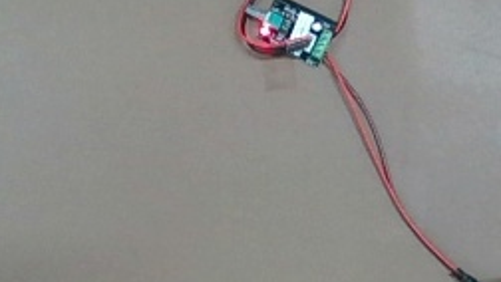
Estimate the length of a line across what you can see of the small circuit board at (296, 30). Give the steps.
Actual span: about 5.2 cm
Opposite edges: (264, 16), (329, 45)
Span in the image = sqrt((329 - 264)^2 + (45 - 16)^2) = 71 px
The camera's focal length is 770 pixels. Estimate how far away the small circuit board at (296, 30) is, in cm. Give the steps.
Distance from the camera = focal length * actual span / span in the image = 770 * 5.2 / 71 = 56.4 cm
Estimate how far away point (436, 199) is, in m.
0.58
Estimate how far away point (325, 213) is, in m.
0.58
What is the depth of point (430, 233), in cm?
58.8
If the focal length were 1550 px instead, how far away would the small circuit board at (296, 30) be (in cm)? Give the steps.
Distance from the camera = focal length * actual span / span in the image = 1550 * 5.2 / 71 = 113.5 cm
